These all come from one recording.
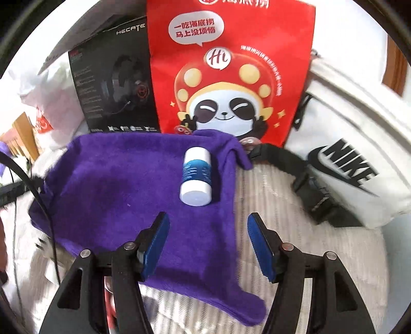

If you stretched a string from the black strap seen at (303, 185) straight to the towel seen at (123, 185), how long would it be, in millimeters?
Looks like 266 millimeters.
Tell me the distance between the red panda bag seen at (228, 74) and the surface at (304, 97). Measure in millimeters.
Best guess: 124 millimeters.
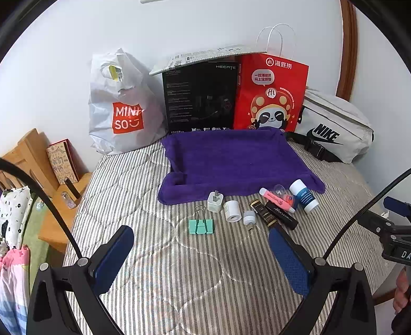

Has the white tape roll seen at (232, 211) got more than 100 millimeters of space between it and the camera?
yes
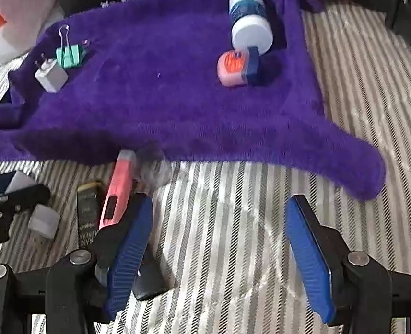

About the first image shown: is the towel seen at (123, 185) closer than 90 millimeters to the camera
no
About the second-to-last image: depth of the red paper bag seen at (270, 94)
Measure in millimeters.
Looks like 429 millimeters.
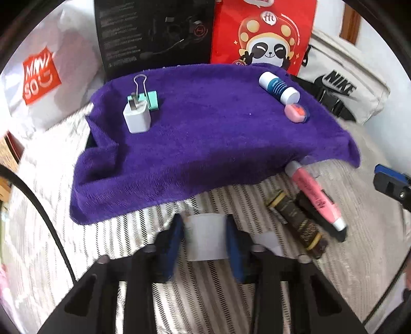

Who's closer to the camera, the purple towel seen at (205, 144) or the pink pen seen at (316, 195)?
The pink pen is nearer the lens.
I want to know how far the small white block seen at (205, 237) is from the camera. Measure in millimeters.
The small white block seen at (205, 237) sits about 100 millimeters away.
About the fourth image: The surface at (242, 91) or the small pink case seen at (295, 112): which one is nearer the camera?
The small pink case seen at (295, 112) is in front.
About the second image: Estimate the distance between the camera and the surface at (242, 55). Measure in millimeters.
It's 348 millimeters away.
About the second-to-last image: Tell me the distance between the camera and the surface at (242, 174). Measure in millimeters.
About 199 millimeters.
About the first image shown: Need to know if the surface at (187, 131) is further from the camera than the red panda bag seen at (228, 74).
yes
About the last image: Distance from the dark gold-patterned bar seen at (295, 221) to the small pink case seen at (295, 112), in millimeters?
They're about 161 millimeters apart.
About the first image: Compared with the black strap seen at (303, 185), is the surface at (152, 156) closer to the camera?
no
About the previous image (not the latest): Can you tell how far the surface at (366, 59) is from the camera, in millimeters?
Depth: 224 millimeters.
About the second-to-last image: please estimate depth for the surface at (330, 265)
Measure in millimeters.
76 millimeters, roughly.
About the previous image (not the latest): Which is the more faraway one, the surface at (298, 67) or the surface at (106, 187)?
The surface at (106, 187) is more distant.
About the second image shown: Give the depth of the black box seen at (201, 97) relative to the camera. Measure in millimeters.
The camera is 438 millimeters from the black box seen at (201, 97).
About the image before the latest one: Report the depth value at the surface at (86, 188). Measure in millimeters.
Depth: 217 millimeters.
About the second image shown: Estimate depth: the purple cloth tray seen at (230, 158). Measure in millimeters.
I'd estimate 421 millimeters.
